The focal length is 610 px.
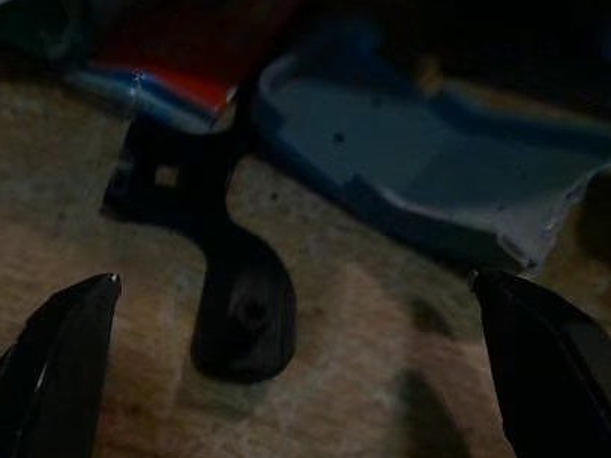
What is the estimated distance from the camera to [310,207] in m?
0.142

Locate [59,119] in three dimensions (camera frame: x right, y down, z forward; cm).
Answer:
(-6.4, -2.9, 15.5)

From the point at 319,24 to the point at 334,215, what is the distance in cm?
6.2

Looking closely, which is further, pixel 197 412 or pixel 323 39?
pixel 323 39

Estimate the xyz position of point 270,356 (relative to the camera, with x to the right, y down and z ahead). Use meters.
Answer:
(-0.007, 0.025, 0.120)

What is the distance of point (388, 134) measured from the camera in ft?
0.493

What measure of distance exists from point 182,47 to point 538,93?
0.095 metres

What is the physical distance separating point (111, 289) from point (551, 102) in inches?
4.90

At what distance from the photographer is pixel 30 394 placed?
0.073 m

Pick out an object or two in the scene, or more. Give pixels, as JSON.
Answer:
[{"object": "small black plastic bracket", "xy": [219, 256]}]

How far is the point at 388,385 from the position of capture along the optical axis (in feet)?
0.396

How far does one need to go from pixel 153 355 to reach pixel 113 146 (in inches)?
2.26

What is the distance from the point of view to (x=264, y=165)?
0.486 feet

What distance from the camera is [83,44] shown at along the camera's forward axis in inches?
6.17

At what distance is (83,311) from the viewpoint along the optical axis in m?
0.090

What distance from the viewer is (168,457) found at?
0.363 feet
